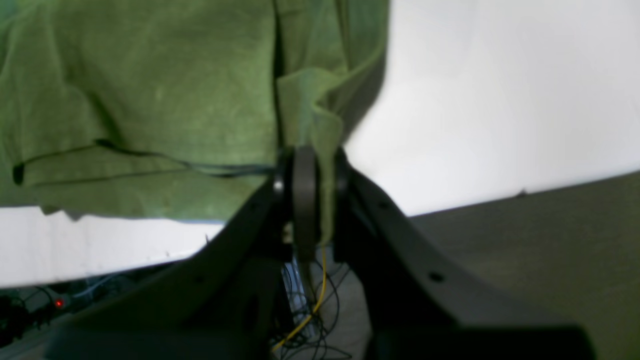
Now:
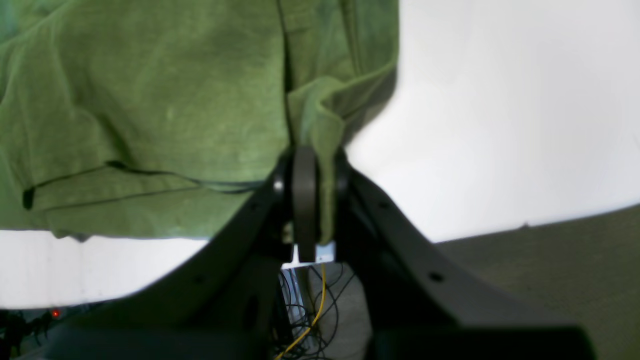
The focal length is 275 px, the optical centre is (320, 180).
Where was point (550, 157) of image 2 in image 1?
[549, 125]
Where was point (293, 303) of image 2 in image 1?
[294, 291]
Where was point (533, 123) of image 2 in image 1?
[532, 91]
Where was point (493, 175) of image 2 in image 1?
[490, 145]
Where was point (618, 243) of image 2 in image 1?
[621, 233]
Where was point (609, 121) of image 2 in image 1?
[610, 88]
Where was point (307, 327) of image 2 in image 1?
[308, 314]
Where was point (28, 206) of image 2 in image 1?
[18, 182]
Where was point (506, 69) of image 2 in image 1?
[504, 35]
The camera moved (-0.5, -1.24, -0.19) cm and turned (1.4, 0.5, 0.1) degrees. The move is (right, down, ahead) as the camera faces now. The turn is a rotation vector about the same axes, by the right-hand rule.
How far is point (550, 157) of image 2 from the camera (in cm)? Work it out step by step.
Same point in image 1: (549, 125)
Lens distortion: small
With the camera's turn undone = (549, 125) rotated by (-1.4, -0.5, -0.1) degrees = (544, 132)
Disparity in y = 132 − 157 = -25 px
Pixels from centre = 132 − 180 = -48 px
Depth = (focal length × move down − pixels from centre × move ahead) ÷ disparity = (275 × (-1.24) − (-48) × (-0.19)) ÷ (-25) = (-341 − 9.12) ÷ (-25) = -350.12 ÷ (-25) = 14.0 cm
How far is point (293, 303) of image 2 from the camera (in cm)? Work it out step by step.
Same point in image 1: (294, 291)
Lens distortion: small
With the camera's turn undone = (294, 291) rotated by (-1.4, -0.5, -0.1) degrees = (291, 299)
Disparity in y = 299 − 303 = -4 px, too small to triangulate
Depth by eye ≈ 88.2 cm
